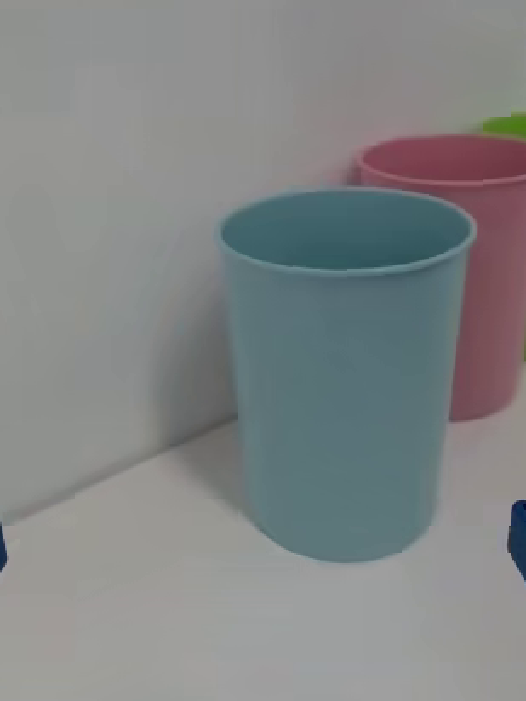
is the pink bin at x=491, y=267 more distant from the lens than the light blue bin at x=341, y=388
(yes/no)
Yes.
how far is the pink bin at x=491, y=267 from the light blue bin at x=341, y=388 in real life
21.3 cm.
So which is further, point x=491, y=548 or point x=121, y=383?
Point x=121, y=383.
What is the depth value of point x=431, y=341?
40.1 cm.
distance from camera to point x=344, y=392?
39.5 cm.
Need depth of point x=228, y=11 from the camera.
48.9 cm.
Need depth of point x=75, y=433 from the camera.
53.6 cm.
Estimate the distance from the camera to point x=356, y=281.
35.8 cm.
